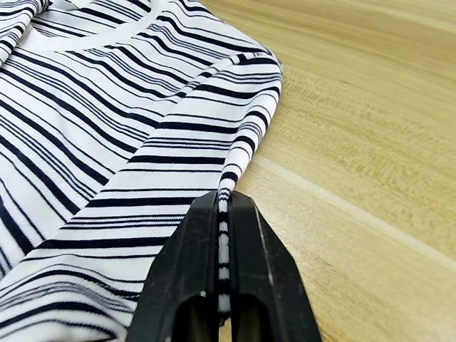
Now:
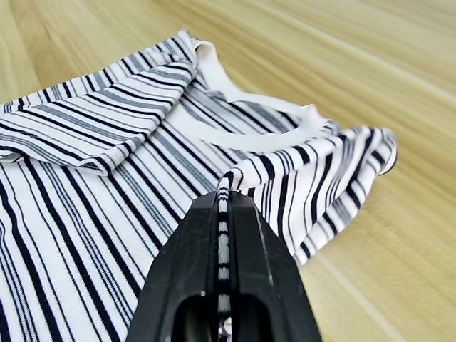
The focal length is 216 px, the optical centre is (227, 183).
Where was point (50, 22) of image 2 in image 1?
out of view
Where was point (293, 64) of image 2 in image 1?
out of view
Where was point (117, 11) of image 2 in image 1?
out of view
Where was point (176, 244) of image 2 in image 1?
on the gripper
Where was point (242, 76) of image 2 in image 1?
out of view
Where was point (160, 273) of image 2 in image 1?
on the gripper
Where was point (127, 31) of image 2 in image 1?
out of view
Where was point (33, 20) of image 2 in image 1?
out of view
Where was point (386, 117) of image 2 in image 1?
out of view
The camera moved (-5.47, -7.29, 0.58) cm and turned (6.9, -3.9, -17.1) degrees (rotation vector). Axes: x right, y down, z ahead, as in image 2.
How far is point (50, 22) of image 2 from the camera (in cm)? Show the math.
Same point in image 1: out of view, so can't triangulate
Estimated depth: about 29.9 cm
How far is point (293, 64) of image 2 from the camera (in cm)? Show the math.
Same point in image 1: out of view, so can't triangulate
Estimated depth: about 24.1 cm
